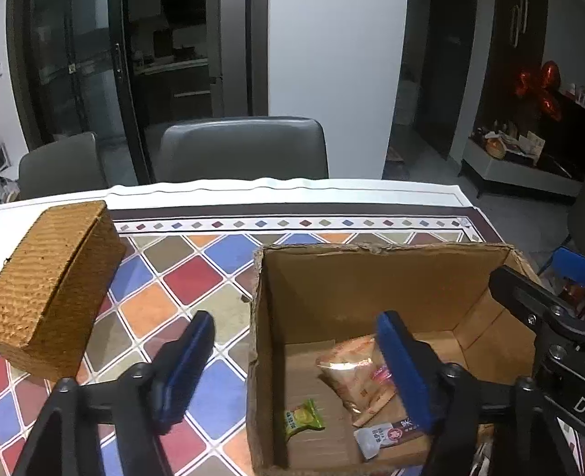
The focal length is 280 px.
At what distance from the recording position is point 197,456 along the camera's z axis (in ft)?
0.638

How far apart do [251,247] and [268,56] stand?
0.980 metres

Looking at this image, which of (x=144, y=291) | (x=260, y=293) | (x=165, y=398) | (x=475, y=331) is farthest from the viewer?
(x=144, y=291)

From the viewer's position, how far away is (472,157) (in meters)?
1.927

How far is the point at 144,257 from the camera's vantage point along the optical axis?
39.2 centimetres

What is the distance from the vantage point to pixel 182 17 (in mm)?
2380

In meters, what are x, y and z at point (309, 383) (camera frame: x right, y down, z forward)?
(0.016, 0.144, 0.252)

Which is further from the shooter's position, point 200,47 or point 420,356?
point 200,47

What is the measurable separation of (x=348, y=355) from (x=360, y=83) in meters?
1.193

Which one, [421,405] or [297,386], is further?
[297,386]

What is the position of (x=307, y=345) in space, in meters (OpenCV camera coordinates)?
(0.016, 0.114, 0.281)

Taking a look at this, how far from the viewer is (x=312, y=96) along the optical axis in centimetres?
113.3

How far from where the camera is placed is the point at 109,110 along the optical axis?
1.191 metres

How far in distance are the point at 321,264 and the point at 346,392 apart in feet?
0.417

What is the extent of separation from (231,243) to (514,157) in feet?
7.712

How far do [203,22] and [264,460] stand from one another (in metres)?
3.692

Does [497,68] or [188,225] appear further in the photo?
[497,68]

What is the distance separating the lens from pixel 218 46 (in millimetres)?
1149

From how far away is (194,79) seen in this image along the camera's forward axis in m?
2.634

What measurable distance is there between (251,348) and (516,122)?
281.1 cm

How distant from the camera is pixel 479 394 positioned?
0.201 ft

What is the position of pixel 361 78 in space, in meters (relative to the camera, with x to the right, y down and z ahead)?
(0.303, -0.709, 1.073)

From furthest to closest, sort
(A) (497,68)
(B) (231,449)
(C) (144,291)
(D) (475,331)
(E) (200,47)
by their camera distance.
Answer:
(E) (200,47), (A) (497,68), (C) (144,291), (D) (475,331), (B) (231,449)
